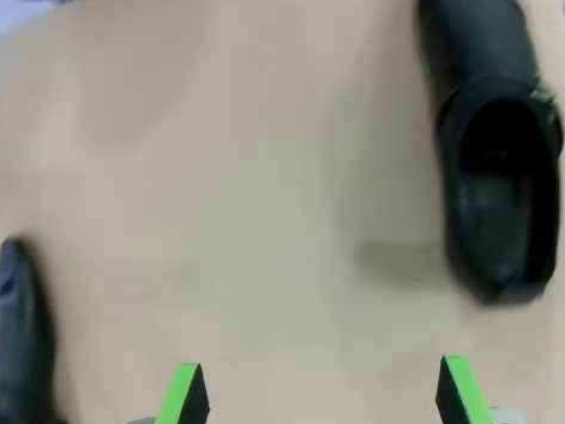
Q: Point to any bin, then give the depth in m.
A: Not visible.
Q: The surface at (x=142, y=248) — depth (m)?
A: 0.366m.
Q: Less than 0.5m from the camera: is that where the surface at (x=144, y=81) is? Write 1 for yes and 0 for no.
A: 1
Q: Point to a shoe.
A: (x=22, y=370)
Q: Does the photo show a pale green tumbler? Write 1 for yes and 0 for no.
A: 0
